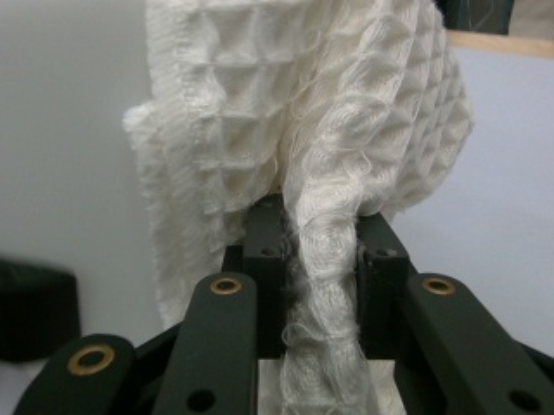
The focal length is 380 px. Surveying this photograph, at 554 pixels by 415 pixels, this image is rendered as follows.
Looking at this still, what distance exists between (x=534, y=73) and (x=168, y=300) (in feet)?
1.19

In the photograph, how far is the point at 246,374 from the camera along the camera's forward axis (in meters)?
0.05

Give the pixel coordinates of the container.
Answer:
[25, 130]

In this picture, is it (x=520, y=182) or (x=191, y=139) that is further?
(x=520, y=182)

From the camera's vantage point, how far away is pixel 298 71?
0.09 m

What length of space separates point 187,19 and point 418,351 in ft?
0.27

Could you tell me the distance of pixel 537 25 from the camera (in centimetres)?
187.5

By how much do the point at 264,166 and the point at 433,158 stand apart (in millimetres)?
58

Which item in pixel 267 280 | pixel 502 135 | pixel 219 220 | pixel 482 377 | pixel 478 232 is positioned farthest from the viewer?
pixel 502 135

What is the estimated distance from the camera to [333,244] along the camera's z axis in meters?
0.08

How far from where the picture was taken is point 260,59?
8.3cm

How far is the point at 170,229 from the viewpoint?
3.79 inches

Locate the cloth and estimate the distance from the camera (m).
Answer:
[321, 147], 0.086 m

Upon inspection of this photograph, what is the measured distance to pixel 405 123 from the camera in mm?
93

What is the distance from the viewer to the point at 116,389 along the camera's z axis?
5.0 cm

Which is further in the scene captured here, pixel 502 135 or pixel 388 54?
pixel 502 135

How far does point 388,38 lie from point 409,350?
2.65 inches

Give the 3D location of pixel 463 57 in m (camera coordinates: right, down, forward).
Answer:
(0.185, -0.149, 0.371)

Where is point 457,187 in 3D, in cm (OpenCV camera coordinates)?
(11.5, -1.3, 23.8)
